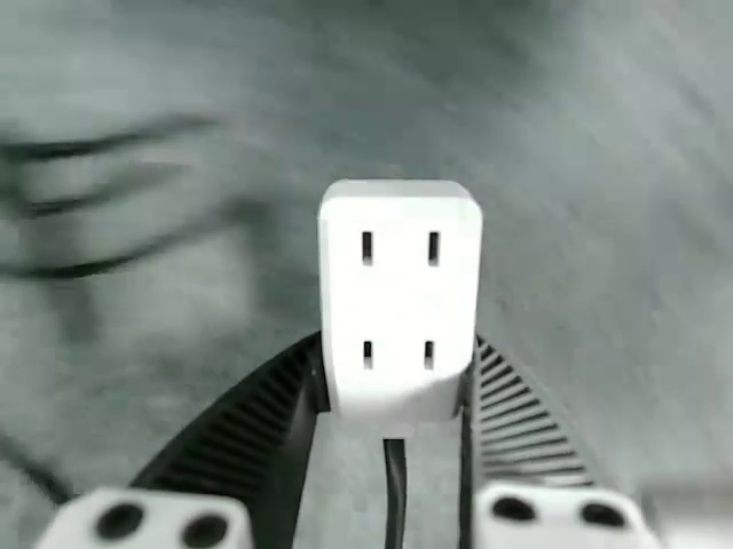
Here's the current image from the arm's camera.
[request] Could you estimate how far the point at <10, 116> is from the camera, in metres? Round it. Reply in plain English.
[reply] 0.14 m or so.
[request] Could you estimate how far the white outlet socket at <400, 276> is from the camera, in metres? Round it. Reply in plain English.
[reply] 0.10 m or so.
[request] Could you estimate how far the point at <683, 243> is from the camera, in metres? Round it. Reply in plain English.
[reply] 0.14 m or so.
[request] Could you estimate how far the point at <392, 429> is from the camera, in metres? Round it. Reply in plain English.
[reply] 0.12 m or so.
